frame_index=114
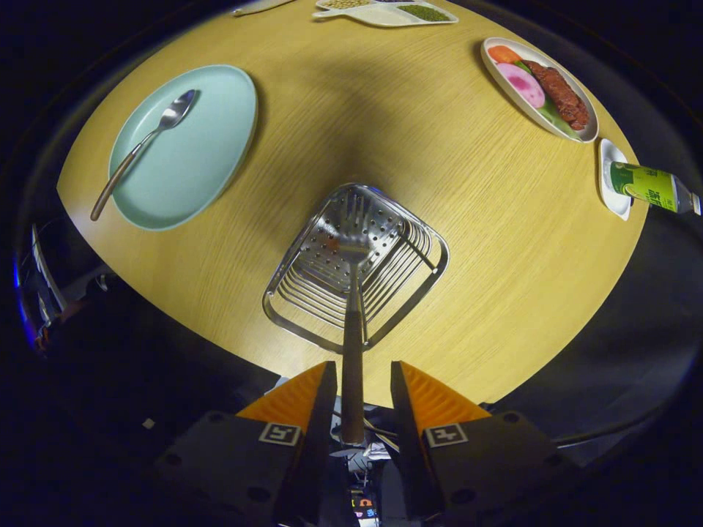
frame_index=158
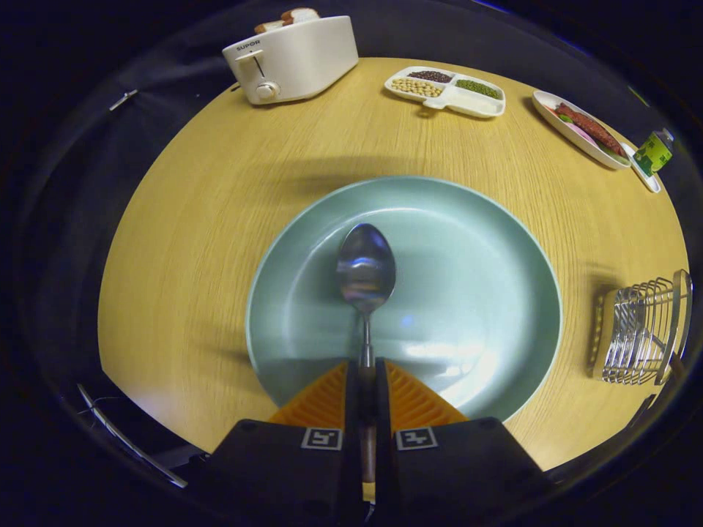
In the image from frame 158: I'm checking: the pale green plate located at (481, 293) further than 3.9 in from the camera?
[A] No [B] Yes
B
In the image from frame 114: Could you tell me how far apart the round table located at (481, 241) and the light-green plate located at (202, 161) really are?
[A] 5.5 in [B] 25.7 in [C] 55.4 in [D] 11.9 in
D
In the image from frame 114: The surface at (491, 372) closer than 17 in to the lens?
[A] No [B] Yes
B
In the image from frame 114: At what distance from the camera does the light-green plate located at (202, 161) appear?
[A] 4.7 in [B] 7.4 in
B
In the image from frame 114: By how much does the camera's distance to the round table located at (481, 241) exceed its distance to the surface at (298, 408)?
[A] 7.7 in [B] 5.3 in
B
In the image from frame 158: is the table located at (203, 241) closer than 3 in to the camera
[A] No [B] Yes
A
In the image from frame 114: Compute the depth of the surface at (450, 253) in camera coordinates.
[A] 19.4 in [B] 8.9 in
B
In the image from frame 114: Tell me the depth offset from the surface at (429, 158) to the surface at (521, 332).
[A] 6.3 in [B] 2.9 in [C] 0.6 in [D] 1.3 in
B
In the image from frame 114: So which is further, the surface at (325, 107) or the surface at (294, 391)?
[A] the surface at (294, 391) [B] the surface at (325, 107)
B
